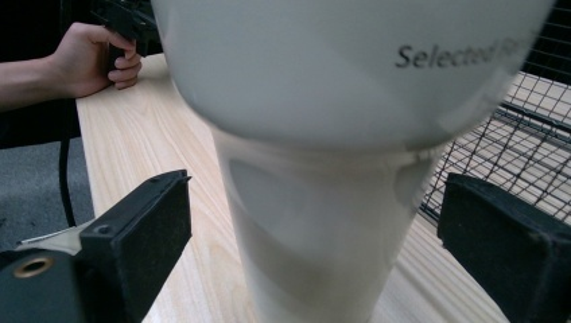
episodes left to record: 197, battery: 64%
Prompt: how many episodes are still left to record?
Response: There are 197 episodes left to record.

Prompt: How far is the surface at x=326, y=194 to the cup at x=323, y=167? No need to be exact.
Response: ~1 centimetre

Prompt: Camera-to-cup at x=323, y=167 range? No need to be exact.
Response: Approximately 7 centimetres.

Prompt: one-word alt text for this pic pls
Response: Gripper

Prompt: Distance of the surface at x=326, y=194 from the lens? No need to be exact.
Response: Maybe 8 centimetres.

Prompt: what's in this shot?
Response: A large pale cup-like object with dark lettering stands between two black gripper jaws on a light wood surface, with black wire mesh to the right and a person's hand at the upper left.

